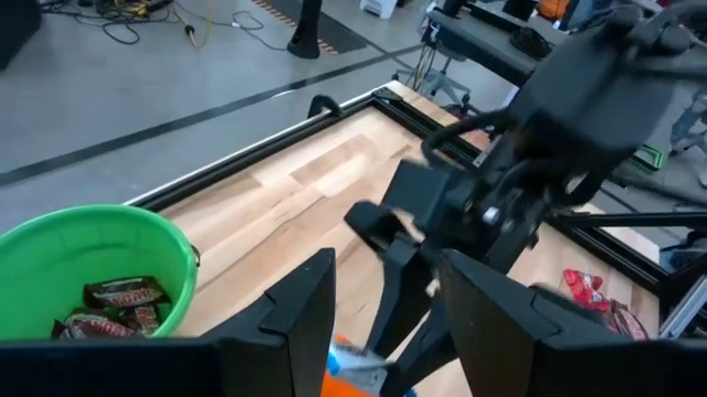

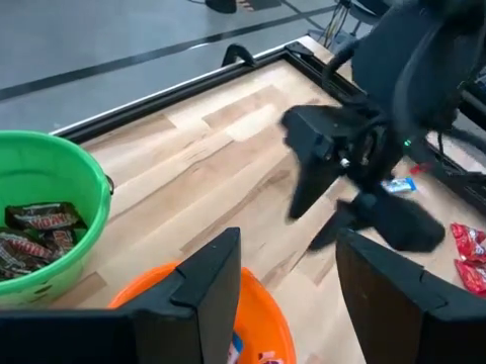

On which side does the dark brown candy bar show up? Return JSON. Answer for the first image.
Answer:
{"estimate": "left"}
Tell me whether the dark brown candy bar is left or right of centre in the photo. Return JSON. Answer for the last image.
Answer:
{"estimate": "left"}
